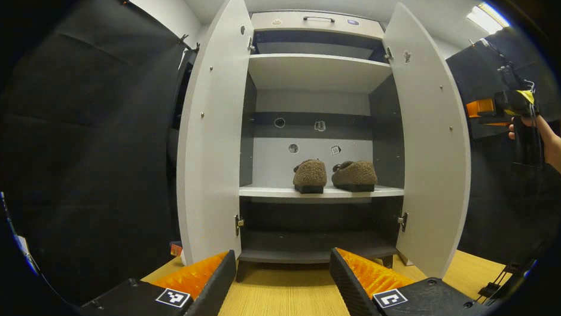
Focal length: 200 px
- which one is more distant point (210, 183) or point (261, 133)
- Point (261, 133).
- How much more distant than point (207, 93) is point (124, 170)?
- 34.2 centimetres.
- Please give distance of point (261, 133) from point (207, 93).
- 45.9 centimetres.
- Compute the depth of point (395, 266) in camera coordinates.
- 47.6 centimetres.
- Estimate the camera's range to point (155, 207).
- 80.5 centimetres.
